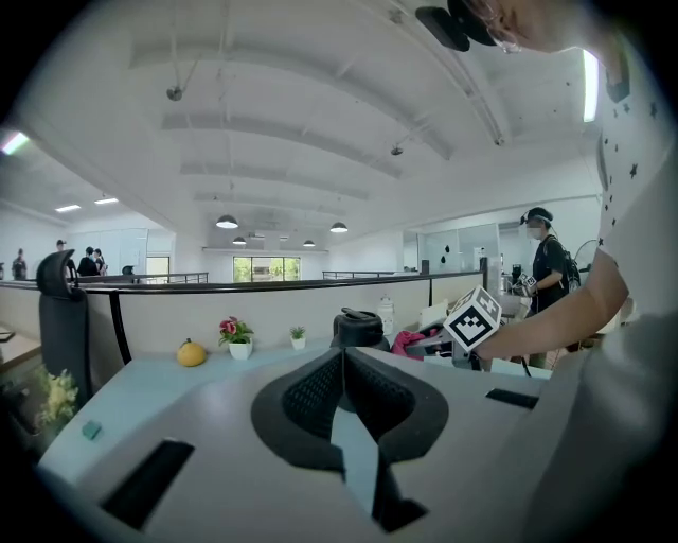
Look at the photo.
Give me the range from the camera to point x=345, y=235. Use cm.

That's 603.9 centimetres.

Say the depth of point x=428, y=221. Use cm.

About 360.8 centimetres from the camera.

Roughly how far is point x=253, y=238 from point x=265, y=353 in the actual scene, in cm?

Around 604.6 centimetres.

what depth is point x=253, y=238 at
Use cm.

Point x=253, y=238 sits about 558.9 centimetres away.

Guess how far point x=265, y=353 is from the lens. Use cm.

The depth is 53.3 centimetres.

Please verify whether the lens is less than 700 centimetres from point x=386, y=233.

Yes.

